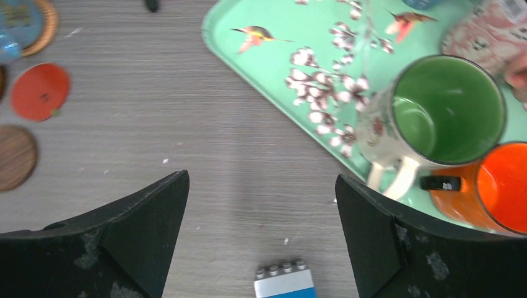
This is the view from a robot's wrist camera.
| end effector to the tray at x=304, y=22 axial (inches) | 11.6 |
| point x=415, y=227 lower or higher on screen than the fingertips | lower |
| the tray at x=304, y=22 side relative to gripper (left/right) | right |
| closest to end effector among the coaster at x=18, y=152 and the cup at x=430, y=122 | cup |
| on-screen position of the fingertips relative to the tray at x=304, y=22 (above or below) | below |
